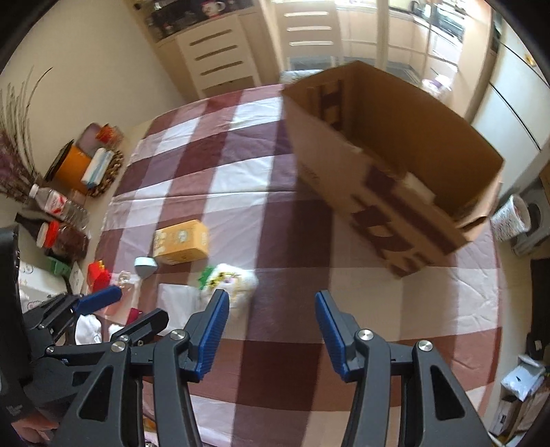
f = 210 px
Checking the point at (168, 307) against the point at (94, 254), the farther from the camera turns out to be the point at (94, 254).
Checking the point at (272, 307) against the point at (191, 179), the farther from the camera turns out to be the point at (191, 179).
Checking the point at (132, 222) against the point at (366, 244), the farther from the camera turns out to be the point at (132, 222).
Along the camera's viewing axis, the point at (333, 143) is 15.9 centimetres out.
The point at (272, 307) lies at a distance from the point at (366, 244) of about 15.4 centimetres.
